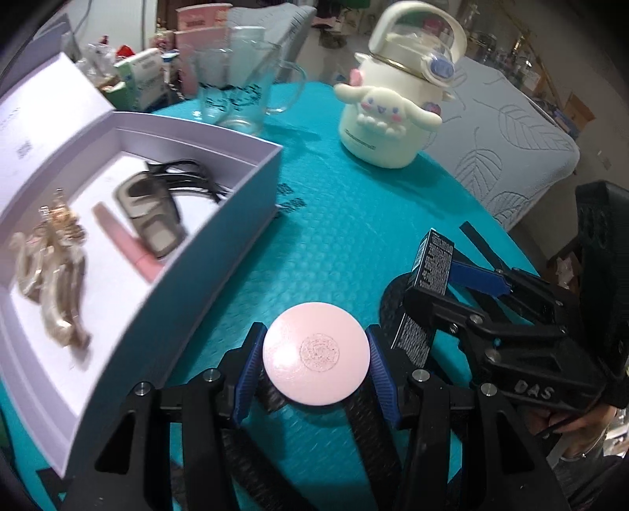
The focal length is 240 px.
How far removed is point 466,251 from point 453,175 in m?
0.228

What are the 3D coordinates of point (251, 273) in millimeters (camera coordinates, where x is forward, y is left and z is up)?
(154, 41, -5)

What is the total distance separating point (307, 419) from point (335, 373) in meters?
0.043

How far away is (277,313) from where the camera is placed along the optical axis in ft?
0.471

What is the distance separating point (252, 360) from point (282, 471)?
0.074 meters

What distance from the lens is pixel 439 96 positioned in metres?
0.161

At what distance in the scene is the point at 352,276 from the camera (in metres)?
0.167

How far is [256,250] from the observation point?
0.539 ft

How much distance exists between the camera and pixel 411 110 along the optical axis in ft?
0.531

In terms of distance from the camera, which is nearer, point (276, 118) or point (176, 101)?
point (276, 118)

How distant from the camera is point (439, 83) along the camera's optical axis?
0.143m

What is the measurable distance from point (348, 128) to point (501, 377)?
248 millimetres

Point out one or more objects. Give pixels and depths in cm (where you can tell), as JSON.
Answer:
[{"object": "open pale purple box", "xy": [220, 232], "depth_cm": 11.5}, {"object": "pink tube", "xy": [126, 240], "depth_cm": 13.1}, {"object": "flat round pink case", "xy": [317, 354], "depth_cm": 10.2}, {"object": "shiny gold clip", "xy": [55, 252]}, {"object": "bumpy blue-green mat", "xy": [354, 236], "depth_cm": 18.7}]

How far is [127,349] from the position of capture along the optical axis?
7.0 cm

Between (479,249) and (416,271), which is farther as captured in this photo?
(479,249)

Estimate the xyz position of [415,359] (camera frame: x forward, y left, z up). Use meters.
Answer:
(0.125, -0.060, -0.054)

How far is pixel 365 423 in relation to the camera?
117 millimetres

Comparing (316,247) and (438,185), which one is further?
(438,185)
